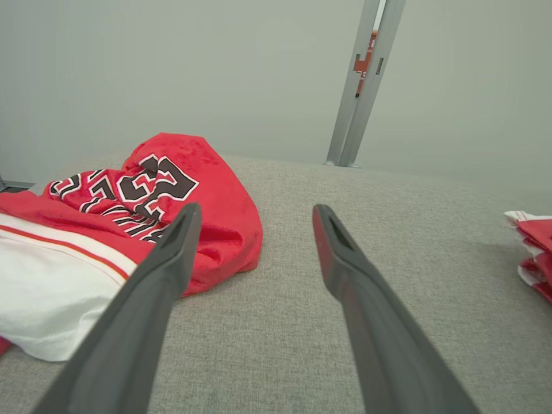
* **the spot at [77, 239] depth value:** 20.4 centimeters
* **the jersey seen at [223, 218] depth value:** 23.7 centimeters
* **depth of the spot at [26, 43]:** 57.1 centimeters
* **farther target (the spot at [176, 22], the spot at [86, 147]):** the spot at [86, 147]
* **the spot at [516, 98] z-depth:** 68.6 centimeters
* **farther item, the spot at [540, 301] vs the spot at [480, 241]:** the spot at [480, 241]
